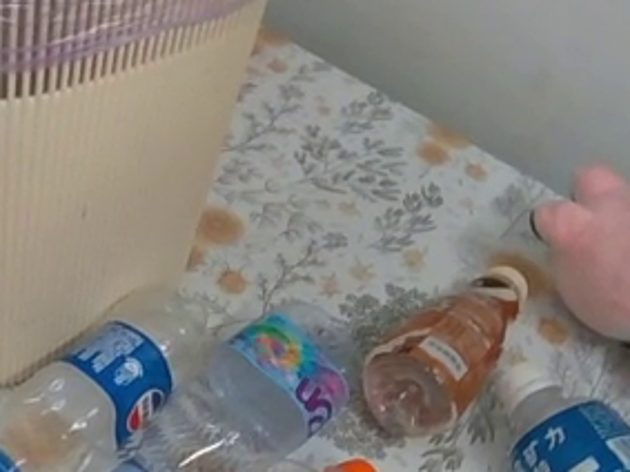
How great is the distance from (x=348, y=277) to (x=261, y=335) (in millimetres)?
148

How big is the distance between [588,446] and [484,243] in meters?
0.234

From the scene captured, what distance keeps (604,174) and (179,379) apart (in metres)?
0.344

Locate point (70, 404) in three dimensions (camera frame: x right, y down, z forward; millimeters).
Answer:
(-118, 81, 410)

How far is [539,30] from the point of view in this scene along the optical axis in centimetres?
85.2

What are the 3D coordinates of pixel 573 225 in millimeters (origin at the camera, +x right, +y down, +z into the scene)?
(166, -5, 603)

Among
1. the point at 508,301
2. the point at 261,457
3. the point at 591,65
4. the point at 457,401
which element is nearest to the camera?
the point at 261,457

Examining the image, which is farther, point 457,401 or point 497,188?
point 497,188

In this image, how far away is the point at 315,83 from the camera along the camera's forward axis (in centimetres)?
79.5

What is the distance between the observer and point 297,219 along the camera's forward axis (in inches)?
25.43

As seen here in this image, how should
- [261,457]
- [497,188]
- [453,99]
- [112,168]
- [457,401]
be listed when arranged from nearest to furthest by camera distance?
1. [112,168]
2. [261,457]
3. [457,401]
4. [497,188]
5. [453,99]

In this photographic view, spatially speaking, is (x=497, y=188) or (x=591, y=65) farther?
(x=591, y=65)

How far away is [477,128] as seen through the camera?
93.0cm

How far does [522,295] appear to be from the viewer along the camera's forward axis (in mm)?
602

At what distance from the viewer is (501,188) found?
740mm

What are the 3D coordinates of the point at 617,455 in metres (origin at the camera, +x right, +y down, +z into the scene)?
(0.152, 0.112, 0.463)

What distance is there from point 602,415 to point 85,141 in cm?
30.4

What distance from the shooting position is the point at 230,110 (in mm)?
477

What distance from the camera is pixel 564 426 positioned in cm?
47.7

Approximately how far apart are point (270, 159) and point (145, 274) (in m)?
0.217

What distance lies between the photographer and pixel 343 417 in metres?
0.516

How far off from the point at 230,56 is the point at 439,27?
514 millimetres
